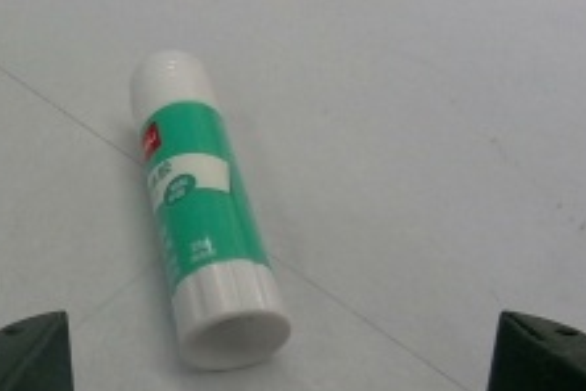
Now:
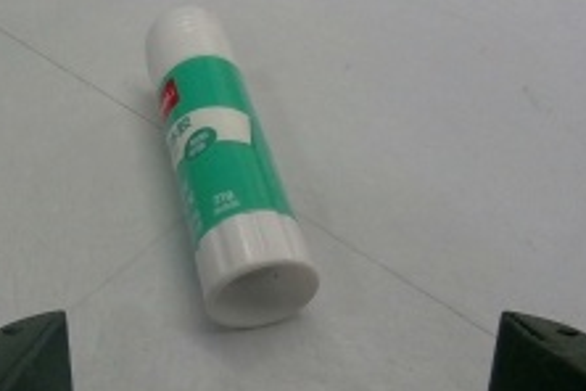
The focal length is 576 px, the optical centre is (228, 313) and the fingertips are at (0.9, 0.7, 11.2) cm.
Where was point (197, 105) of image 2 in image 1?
[179, 151]
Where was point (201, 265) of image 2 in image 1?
[178, 310]
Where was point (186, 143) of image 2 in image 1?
[166, 188]
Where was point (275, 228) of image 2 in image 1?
[250, 278]
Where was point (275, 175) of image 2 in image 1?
[252, 223]
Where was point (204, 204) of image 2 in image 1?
[182, 250]
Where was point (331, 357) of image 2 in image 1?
out of view
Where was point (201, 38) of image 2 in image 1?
[184, 83]
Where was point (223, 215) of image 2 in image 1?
[200, 262]
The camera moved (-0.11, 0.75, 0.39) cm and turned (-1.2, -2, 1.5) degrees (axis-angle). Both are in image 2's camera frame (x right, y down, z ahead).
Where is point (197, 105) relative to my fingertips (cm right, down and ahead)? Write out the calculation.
Same point in image 1: (179, 151)
Lens distortion: small
Corrected for the turn = (179, 151) rotated by (1.2, 2, -1.5) degrees = (195, 139)
Shift in y = 139 − 105 = 34 px
Pixels from centre = 139 − 313 = -174 px
Depth = (focal length × move down − pixels from centre × move ahead) / shift = (576 × 0.75 − (-174) × 0.39) / 34 = (432 − (-67.86)) / 34 = 499.86 / 34 = 14.7 cm
Right of the camera = (x − centre x) × depth / focal length = (197 − 228) × 14.7 / 576 = -0.8 cm
Down from the camera = (y − centre y) × depth / focal length = (105 − 313) × 14.7 / 576 = -5.3 cm
Offset = (right, down, depth) − fingertips = (-0.8, -5.3, 14.7) − (0.9, 0.7, 11.2) = (-1.7, -6.0, 3.5) cm
If I closed now, would that point be between the fingertips? no
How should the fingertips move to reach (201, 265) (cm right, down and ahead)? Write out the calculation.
Same point in image 1: (178, 310)
Lens distortion: small
Corrected for the turn = (178, 310) rotated by (1.2, 2, -1.5) degrees = (198, 299)
Shift in y = 299 − 265 = 34 px
Pixels from centre = 299 − 313 = -14 px
Depth = (focal length × move down − pixels from centre × move ahead) / shift = (576 × 0.75 − (-14) × 0.39) / 34 = (432 − (-5.46)) / 34 = 437.46 / 34 = 12.9 cm
Right of the camera = (x − centre x) × depth / focal length = (201 − 228) × 12.9 / 576 = -0.6 cm
Down from the camera = (y − centre y) × depth / focal length = (265 − 313) × 12.9 / 576 = -1.1 cm
Offset = (right, down, depth) − fingertips = (-0.6, -1.1, 12.9) − (0.9, 0.7, 11.2) = (-1.5, -1.8, 1.7) cm
If I closed now, would that point be between the fingertips? no
